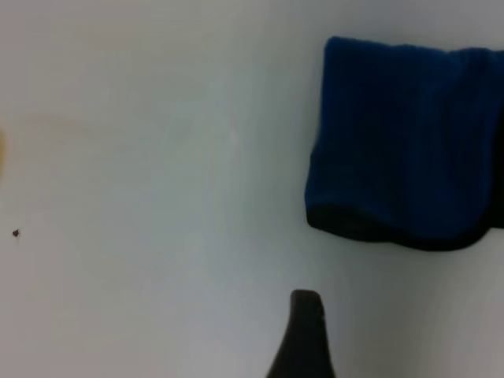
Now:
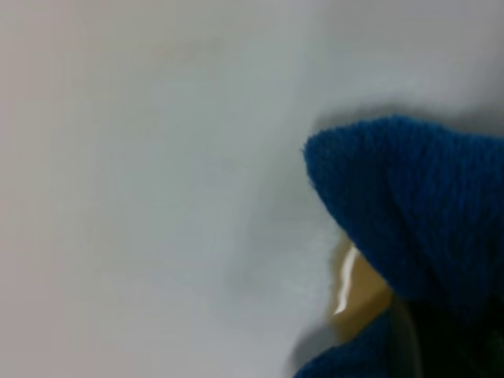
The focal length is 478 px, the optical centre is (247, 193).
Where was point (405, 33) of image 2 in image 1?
out of view
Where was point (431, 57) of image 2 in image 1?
out of view
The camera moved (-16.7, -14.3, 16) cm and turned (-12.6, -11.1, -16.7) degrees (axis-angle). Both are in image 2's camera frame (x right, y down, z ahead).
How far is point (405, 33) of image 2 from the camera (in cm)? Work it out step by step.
Same point in image 1: out of view, so can't triangulate
Estimated depth ≈ 12.2 cm
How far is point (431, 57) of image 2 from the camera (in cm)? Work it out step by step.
Same point in image 1: out of view, so can't triangulate
Estimated depth ≈ 12.2 cm
